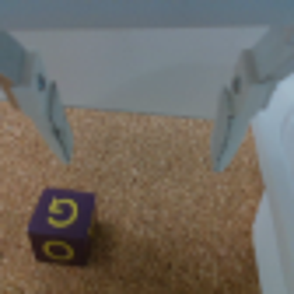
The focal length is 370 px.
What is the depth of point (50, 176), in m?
0.29
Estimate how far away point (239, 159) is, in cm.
32.1
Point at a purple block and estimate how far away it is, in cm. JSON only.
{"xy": [61, 225], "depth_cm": 22.4}
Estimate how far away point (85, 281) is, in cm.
23.6
